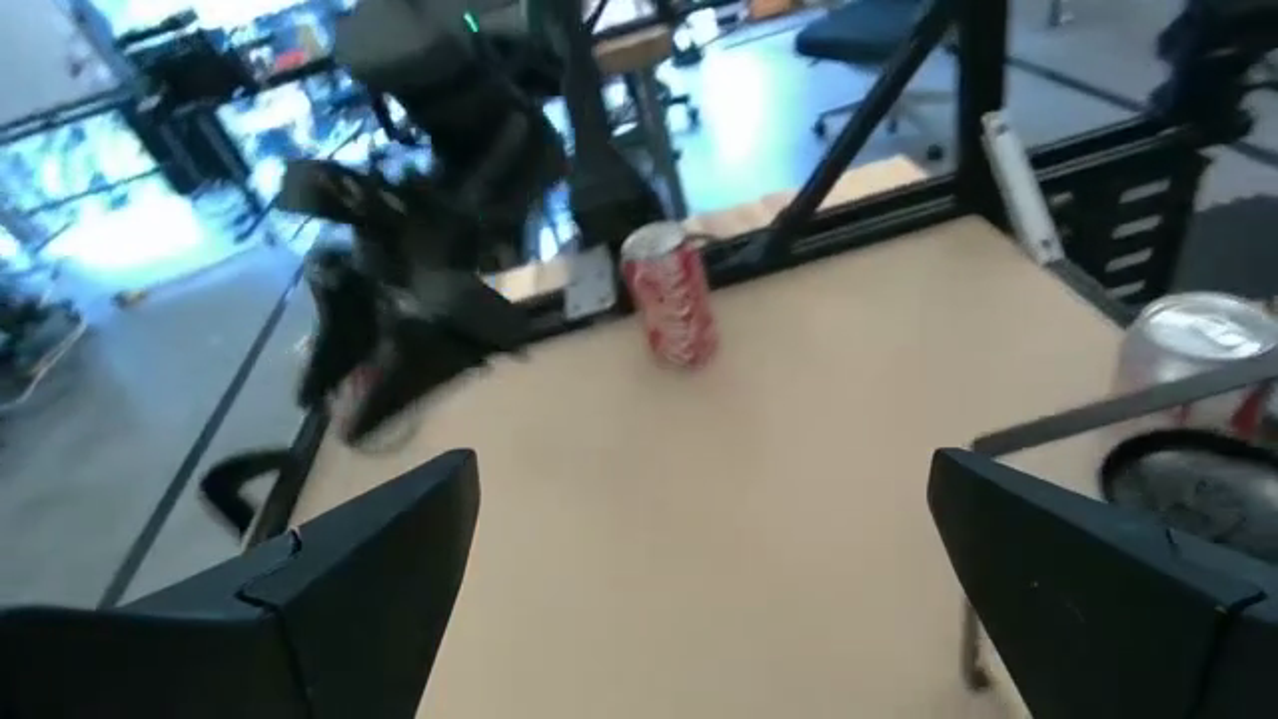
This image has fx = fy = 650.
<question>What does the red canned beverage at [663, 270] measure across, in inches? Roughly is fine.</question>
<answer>3</answer>
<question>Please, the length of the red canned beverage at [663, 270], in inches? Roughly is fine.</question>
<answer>5</answer>
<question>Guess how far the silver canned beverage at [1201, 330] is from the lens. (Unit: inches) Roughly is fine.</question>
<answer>13</answer>
